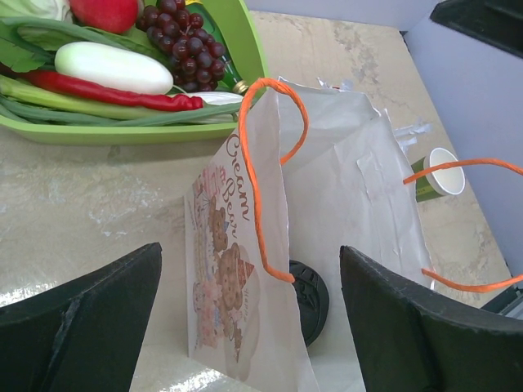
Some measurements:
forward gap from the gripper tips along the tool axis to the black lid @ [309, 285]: 7.1 cm.
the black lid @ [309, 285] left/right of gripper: Right.
